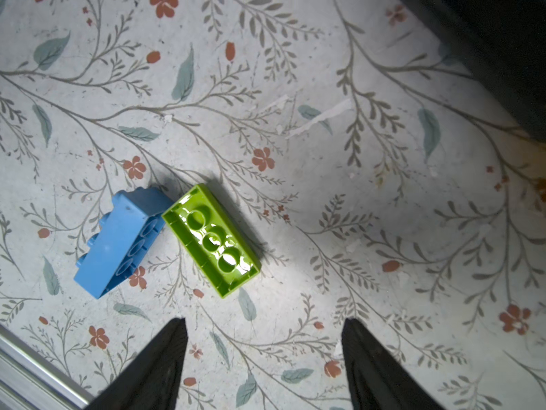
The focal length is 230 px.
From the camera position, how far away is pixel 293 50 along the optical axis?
0.133 meters

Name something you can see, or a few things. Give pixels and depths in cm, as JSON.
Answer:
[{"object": "blue brick", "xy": [119, 244], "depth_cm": 13.0}, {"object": "green Duplo brick", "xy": [211, 239], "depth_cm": 14.9}]

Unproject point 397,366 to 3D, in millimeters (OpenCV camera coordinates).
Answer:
(36, 44, 69)

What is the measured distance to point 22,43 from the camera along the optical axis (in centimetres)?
14.6

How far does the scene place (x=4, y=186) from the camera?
165 millimetres

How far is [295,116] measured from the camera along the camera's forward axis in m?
0.139

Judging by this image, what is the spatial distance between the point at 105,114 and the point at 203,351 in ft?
0.561

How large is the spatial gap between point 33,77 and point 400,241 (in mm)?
262

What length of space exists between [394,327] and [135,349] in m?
0.192

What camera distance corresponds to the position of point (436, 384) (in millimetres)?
159

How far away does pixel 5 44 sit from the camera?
5.79 inches

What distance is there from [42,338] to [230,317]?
16.3cm

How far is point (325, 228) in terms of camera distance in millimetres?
149

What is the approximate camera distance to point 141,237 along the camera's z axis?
0.475ft

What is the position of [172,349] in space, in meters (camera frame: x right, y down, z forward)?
(-0.036, 0.048, 0.082)

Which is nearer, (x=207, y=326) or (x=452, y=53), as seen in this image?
(x=452, y=53)

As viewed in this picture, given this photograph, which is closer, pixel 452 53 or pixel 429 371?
pixel 452 53
